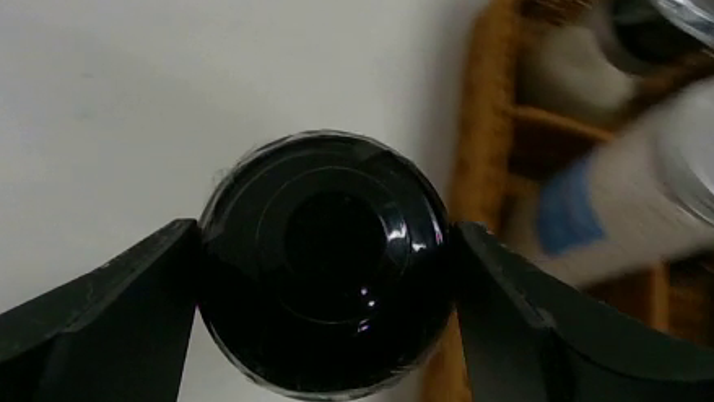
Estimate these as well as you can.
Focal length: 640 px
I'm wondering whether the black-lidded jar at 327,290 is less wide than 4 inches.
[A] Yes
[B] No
A
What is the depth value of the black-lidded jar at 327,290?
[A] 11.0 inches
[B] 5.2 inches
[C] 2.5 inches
B
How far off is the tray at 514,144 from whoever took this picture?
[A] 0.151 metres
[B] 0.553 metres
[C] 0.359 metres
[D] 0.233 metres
C
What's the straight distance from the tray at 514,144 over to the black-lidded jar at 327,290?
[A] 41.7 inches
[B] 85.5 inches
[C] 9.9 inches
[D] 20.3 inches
C
